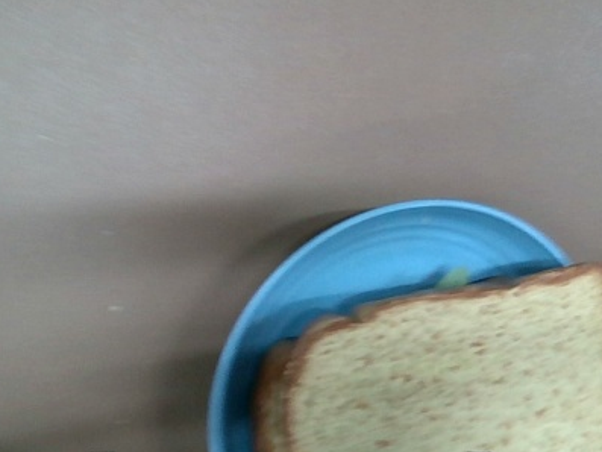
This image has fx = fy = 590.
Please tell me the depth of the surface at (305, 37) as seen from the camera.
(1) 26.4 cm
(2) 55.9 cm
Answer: 1
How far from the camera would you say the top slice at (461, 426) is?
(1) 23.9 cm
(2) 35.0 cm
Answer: 1
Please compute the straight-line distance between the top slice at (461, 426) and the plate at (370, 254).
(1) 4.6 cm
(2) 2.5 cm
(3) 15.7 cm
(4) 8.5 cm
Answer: 4
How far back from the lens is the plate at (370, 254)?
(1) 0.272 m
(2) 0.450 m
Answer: 1
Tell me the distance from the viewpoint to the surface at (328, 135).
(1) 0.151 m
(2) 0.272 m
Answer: 2
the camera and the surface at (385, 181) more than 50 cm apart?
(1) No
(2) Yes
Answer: 1
